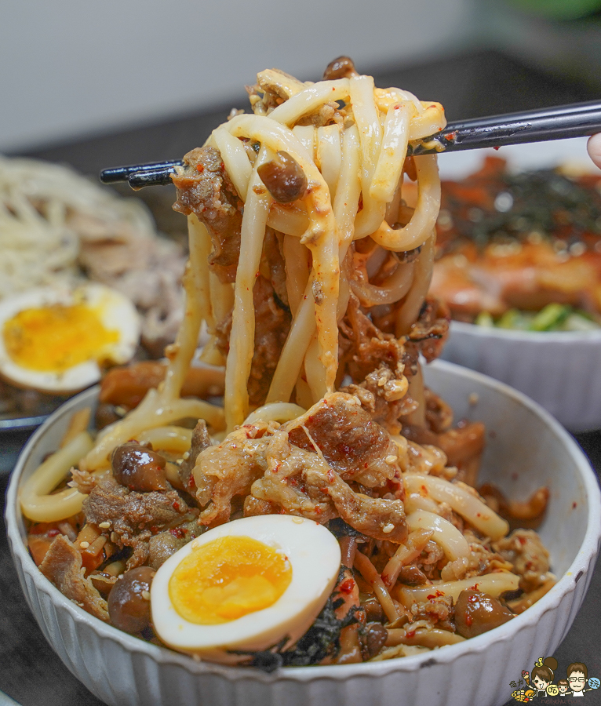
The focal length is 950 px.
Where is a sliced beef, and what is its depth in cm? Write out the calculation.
Pixel: (213, 206)
Opposite edges: (195, 148), (233, 280)
Span in the image = √((233 − 195)² + (280 − 148)²) = 137 px
Physical span ≈ 4.0 cm
Distance from the camera = focal length × physical span / span in the image = 950 × 4.0 / 137 = 27.7 cm
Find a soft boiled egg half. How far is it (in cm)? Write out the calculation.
Pixel: (245, 587)
Opposite edges: (154, 626), (339, 546)
Span in the image = √((339 − 154)² + (626 − 546)²) = 202 px
Physical span ≈ 5.3 cm
Distance from the camera = focal length × physical span / span in the image = 950 × 5.3 / 202 = 24.9 cm
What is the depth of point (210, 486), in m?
0.27
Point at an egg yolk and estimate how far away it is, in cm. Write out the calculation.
Pixel: (228, 580)
Opposite edges: (170, 596), (288, 563)
Span in the image = √((288 − 170)² + (596 − 563)²) = 123 px
Physical span ≈ 3.2 cm
Distance from the camera = focal length × physical span / span in the image = 950 × 3.2 / 123 = 24.7 cm
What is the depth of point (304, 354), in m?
0.29
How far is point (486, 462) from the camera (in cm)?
37.1
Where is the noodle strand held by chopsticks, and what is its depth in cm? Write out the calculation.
Pixel: (245, 297)
Opposite edges: (231, 429), (264, 147)
Span in the image = √((264 − 231)² + (429 − 147)²) = 284 px
Physical span ≈ 8.6 cm
Distance from the camera = focal length × physical span / span in the image = 950 × 8.6 / 284 = 28.8 cm
